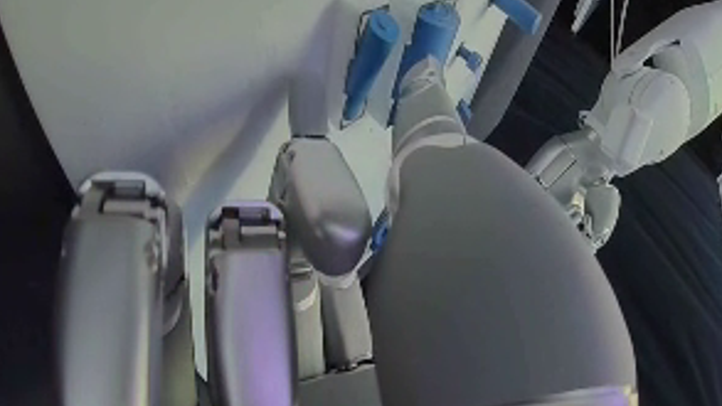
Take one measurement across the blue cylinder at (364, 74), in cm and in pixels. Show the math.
True size ≈ 4.9 cm
Opposite edges: (347, 122), (388, 14)
Size in pixels = sqrt((388 - 347)^2 + (122 - 14)^2) = 116 px
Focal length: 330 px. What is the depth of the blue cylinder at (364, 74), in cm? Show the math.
Distance = focal length * true size / size in pixels = 330 * 4.9 / 116 = 13.9 cm
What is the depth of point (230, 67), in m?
0.107
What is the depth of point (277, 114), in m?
0.140
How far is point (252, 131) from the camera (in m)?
0.133
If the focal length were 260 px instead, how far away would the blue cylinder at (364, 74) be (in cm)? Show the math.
Distance = focal length * true size / size in pixels = 260 * 4.9 / 116 = 11.0 cm
